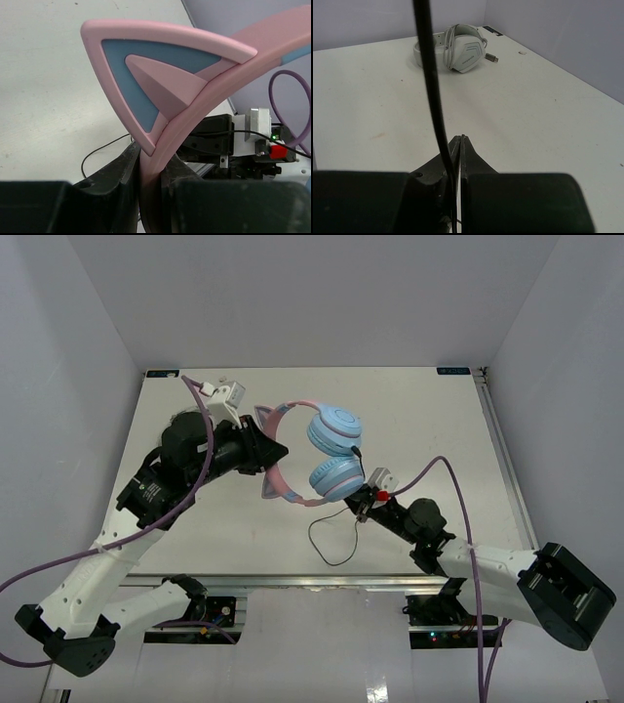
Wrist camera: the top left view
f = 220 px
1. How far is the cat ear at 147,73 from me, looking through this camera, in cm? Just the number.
7.4
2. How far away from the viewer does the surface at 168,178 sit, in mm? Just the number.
82
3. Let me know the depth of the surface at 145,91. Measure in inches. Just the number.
3.1
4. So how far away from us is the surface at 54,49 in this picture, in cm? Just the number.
47.1
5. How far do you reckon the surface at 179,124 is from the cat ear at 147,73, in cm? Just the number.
2.2
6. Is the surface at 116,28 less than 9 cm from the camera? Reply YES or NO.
YES
